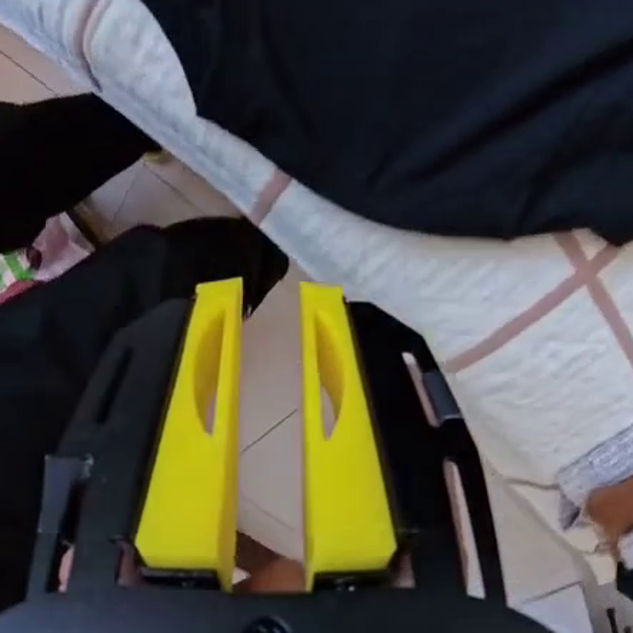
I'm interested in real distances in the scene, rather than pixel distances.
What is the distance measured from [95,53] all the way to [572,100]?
14.91 inches

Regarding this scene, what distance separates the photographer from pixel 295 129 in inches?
11.02

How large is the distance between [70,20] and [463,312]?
1.424ft

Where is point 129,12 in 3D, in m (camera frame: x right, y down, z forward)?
(-0.143, -0.250, 0.249)

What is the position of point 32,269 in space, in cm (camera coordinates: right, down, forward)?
(-56.8, -10.4, 67.9)

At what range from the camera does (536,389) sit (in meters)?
0.352

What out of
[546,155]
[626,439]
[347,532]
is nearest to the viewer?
[347,532]

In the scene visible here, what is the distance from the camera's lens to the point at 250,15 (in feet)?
0.766

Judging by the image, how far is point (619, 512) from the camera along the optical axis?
12.16 inches

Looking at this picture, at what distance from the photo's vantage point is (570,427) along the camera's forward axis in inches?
14.16

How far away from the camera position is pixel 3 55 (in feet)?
2.755

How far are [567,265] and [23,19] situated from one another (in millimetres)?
557

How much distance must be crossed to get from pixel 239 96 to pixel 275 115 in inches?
1.19

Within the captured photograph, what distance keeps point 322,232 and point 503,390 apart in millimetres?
227

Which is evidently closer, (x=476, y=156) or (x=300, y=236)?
(x=476, y=156)

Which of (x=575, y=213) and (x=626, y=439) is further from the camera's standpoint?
(x=626, y=439)

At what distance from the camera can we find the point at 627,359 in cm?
31.6

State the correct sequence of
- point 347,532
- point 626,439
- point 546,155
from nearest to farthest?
point 347,532
point 546,155
point 626,439

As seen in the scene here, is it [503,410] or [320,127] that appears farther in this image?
[503,410]

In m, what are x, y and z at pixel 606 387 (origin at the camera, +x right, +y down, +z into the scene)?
(0.283, 0.064, 0.332)

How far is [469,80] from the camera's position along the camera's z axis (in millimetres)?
231

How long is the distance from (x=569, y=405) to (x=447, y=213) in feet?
0.763

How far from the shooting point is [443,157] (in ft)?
0.848
